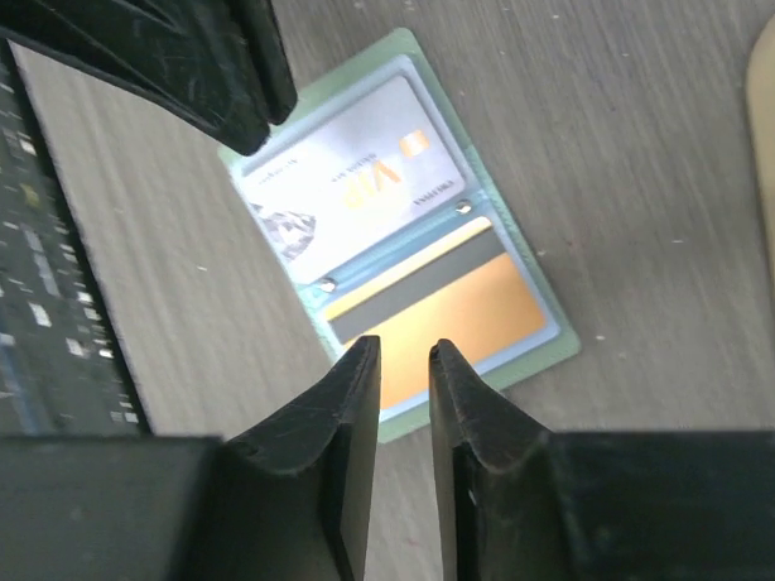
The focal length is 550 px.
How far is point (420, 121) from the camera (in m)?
0.225
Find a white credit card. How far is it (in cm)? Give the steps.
Position in the image: (365, 173)
Edges: (264, 233), (436, 129)
Apparent size = sqrt((436 - 264)**2 + (233 - 129)**2) = 201 px
Real size ~ 8.7 cm
Distance = focal length * real size / apparent size = 550 * 8.7 / 201 = 23.8 cm
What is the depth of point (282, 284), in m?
0.261
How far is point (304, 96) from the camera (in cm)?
23.9
